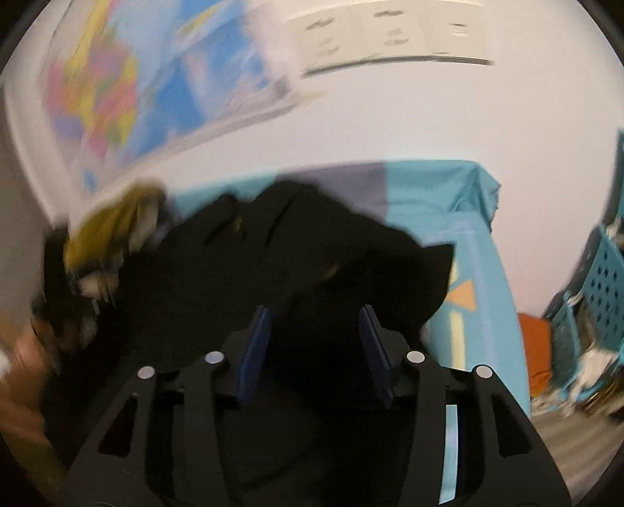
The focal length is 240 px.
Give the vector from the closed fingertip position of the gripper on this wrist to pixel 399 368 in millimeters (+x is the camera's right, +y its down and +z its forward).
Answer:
(30, 5, -55)

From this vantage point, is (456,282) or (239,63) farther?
(239,63)

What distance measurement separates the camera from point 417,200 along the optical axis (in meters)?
0.321

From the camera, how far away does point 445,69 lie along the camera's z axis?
8.06 inches

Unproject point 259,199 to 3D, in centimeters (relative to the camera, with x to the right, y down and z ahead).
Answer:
(-6.7, -6.4, 29.3)

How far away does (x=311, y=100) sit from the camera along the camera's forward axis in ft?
0.950

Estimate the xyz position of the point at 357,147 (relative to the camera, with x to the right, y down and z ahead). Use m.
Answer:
(0.064, -0.151, 0.324)

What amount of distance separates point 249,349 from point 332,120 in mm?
318

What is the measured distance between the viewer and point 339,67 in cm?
24.6

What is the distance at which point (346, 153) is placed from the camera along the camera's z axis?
33.3cm

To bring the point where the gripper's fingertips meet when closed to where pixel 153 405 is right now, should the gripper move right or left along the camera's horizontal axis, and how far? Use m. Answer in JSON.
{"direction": "left", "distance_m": 0.051}

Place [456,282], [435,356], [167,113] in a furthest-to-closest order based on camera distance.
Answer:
[167,113] > [456,282] > [435,356]

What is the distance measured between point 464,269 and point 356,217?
12.1 centimetres

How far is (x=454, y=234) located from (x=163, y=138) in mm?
522

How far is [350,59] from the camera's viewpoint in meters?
0.234

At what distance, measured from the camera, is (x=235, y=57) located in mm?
255

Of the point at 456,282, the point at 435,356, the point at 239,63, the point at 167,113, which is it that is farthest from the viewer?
the point at 167,113

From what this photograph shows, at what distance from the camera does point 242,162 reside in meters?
0.388

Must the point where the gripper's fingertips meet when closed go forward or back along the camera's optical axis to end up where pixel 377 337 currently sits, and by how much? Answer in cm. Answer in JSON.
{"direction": "back", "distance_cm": 3.7}

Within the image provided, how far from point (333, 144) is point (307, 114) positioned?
0.060 meters

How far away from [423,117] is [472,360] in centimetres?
29.3

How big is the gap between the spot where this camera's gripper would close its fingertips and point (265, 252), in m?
0.135

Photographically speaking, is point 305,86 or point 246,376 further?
point 305,86

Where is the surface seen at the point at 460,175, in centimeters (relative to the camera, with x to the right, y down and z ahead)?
(21.0, -10.9, 28.5)

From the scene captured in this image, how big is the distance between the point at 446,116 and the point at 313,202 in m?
0.221

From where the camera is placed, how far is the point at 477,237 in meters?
0.220

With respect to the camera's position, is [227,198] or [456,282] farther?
[227,198]
